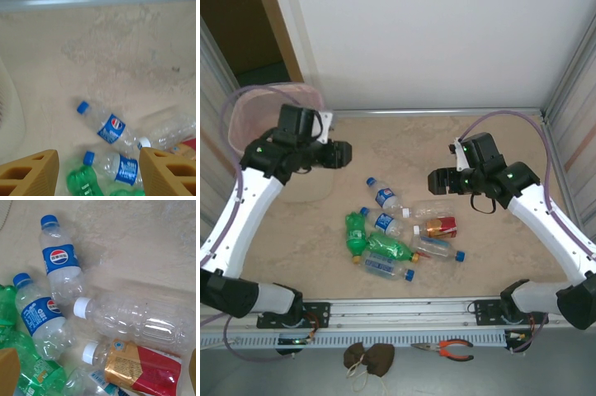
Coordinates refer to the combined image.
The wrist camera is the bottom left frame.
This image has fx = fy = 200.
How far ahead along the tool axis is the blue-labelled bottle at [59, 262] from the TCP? 0.223 m.
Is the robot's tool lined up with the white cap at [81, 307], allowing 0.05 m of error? No.
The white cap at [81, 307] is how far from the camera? 0.296 m.
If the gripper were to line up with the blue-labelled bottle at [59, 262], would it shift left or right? Left.
